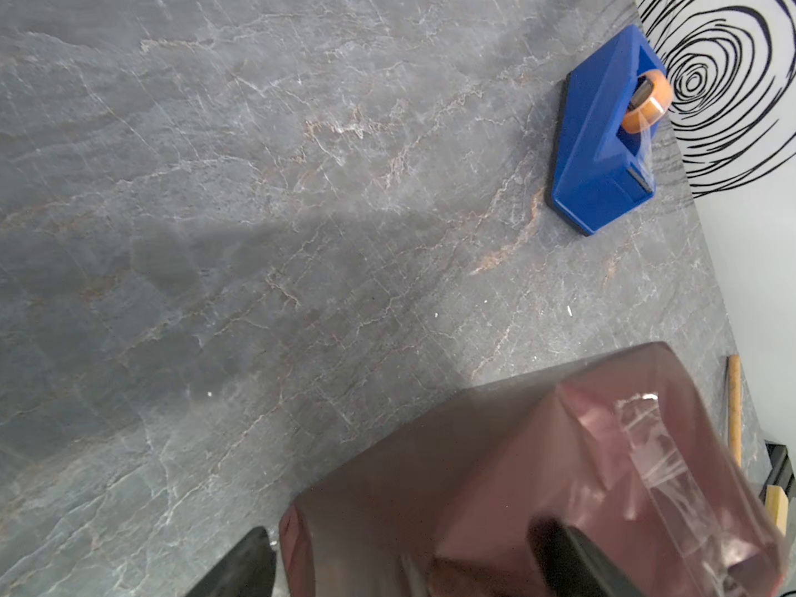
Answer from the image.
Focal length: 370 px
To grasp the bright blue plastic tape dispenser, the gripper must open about 7.8 centimeters.
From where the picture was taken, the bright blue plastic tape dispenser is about 30.1 centimeters away.
